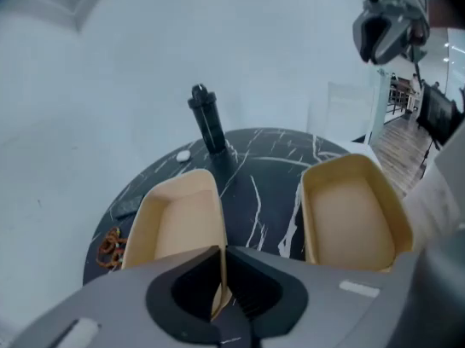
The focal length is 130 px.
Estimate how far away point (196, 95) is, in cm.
32.5
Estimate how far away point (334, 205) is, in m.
0.18
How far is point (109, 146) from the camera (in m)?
0.58
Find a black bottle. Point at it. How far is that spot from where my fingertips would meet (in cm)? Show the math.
Where the fingertips would meet: pixel (228, 241), depth ≈ 11.0 cm
Black bottle: pixel (206, 123), depth ≈ 39.2 cm
Forward = object depth - fingertip depth = 39.2 - 11.0 = 28.2 cm
Right of the fingertips ≈ -5.0 cm
Down from the fingertips ≈ -24.5 cm
Straight-line distance = √(forward² + right² + down²) = √(28.2² + (-5.0)² + (-24.5)²) = 37.7 cm
